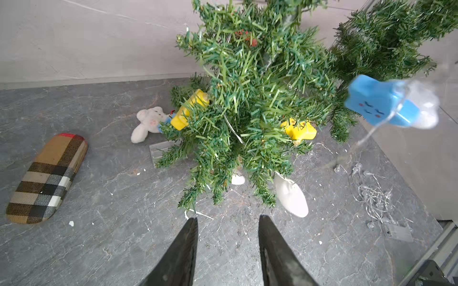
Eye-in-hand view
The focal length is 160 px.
Operator: Euclidean distance, fingertips → the white plush bunny in centimetres?
Robot: Estimated at 35.9 cm.
Operator: Euclidean distance, fingertips → the plaid case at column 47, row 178 in centimetres?
Robot: Estimated at 38.1 cm.
Operator: Euclidean distance, fingertips → the blue star in centimetres?
Robot: Estimated at 16.9 cm.
